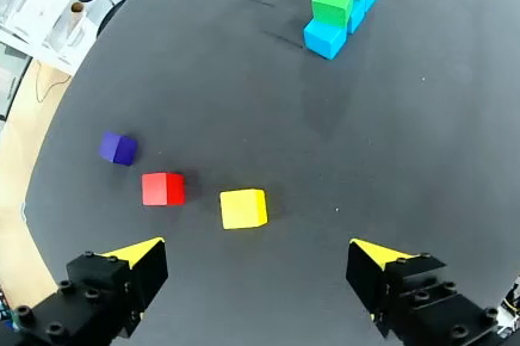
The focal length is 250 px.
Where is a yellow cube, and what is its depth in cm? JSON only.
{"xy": [245, 208], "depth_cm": 19.3}
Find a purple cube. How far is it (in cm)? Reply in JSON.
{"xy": [117, 148], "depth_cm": 24.5}
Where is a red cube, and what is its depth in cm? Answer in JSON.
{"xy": [162, 187], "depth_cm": 21.8}
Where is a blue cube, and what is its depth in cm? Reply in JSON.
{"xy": [323, 38], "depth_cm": 20.2}
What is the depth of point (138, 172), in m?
0.263
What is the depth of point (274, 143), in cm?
22.7
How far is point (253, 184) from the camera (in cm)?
22.6
